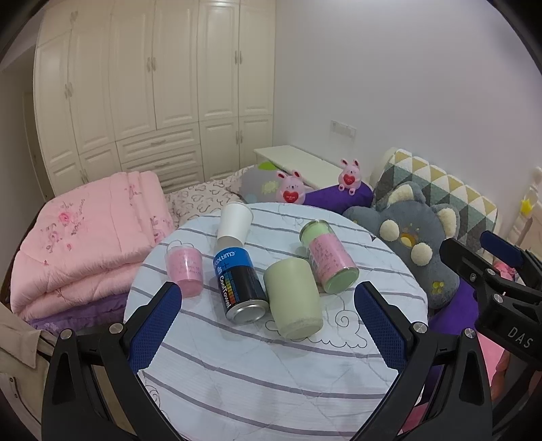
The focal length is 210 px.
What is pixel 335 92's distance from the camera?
125.6 centimetres

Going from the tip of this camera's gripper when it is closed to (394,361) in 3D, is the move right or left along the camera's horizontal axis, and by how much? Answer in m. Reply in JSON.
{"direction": "right", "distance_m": 0.053}

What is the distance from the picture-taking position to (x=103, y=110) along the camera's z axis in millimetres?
1153

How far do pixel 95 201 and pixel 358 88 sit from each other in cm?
175.6

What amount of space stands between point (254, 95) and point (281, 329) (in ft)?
6.877

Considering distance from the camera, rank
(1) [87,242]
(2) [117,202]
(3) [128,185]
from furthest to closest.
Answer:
1. (3) [128,185]
2. (2) [117,202]
3. (1) [87,242]

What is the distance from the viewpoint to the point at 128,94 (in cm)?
121.4

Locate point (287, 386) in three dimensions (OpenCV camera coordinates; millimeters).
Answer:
(27, 211, 209)

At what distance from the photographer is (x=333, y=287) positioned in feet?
1.058

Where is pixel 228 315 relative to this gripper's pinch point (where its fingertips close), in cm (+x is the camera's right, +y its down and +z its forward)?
(-5.3, 9.3, 13.7)

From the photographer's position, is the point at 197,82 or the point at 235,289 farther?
the point at 197,82

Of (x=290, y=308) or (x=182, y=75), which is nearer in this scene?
(x=290, y=308)

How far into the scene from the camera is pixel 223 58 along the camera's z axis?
1.438m

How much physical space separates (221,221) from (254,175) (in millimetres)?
1014

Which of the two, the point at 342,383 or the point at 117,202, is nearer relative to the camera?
the point at 342,383

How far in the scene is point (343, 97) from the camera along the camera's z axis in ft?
3.970

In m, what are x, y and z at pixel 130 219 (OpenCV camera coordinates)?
(-0.618, -0.018, 0.809)

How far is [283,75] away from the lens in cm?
164.4

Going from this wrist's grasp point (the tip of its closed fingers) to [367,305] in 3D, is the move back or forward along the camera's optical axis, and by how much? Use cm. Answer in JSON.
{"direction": "back", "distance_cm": 4.0}

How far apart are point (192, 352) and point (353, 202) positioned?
0.894m

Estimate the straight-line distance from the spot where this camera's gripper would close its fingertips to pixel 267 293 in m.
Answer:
0.179

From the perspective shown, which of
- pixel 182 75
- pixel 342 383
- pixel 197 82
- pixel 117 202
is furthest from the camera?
pixel 197 82

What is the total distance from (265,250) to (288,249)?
4.7 centimetres

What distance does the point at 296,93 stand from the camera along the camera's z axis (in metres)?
1.595

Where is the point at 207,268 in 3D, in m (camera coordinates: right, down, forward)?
(-0.111, 0.085, 0.378)

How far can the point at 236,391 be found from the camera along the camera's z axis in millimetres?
201

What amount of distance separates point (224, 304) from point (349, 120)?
143.4 centimetres
